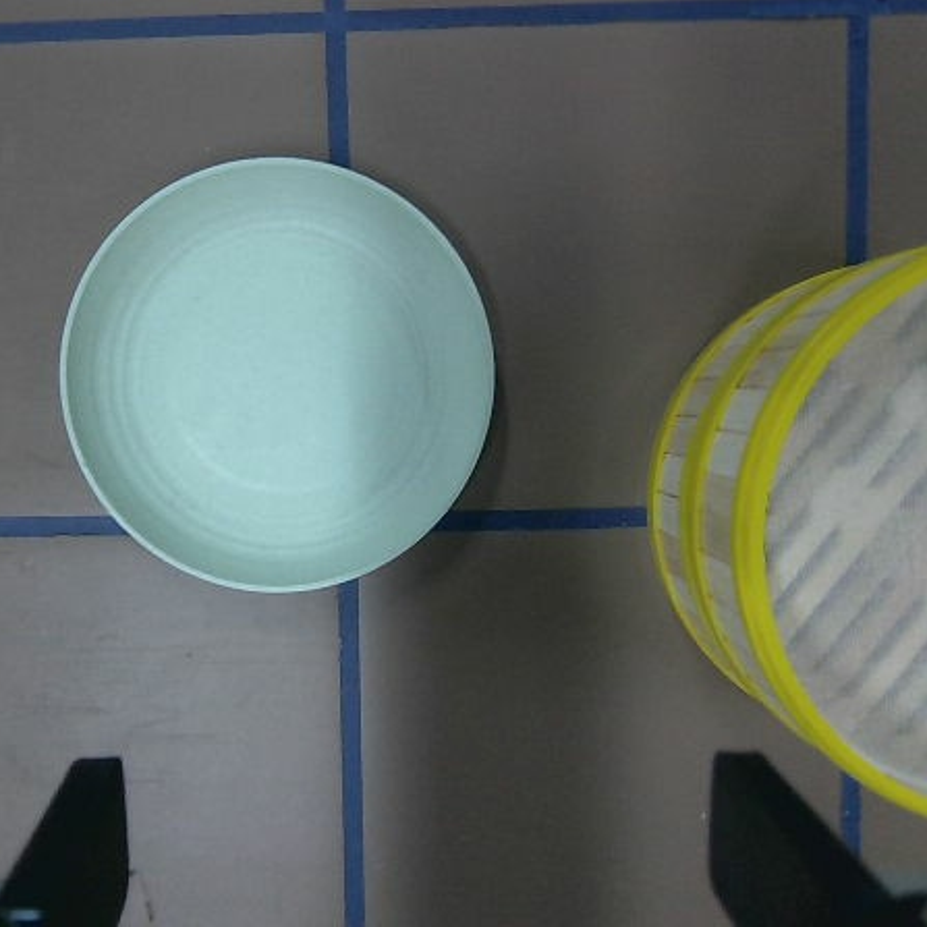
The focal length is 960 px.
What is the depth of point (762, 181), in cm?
45.2
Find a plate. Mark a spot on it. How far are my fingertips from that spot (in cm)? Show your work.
Where the fingertips would meet: pixel (411, 776), depth ~ 16.0 cm
Plate: pixel (278, 345), depth ~ 46.4 cm
Ahead = object depth - fingertip depth = 46.4 - 16.0 = 30.4 cm
Right of the fingertips ~ -4.2 cm
Down from the fingertips ~ -9.8 cm
Distance = sqrt(ahead**2 + right**2 + down**2) = sqrt(30.4**2 + (-4.2)**2 + (-9.8)**2) = 32.2 cm
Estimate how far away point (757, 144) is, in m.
0.452
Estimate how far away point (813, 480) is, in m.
0.370
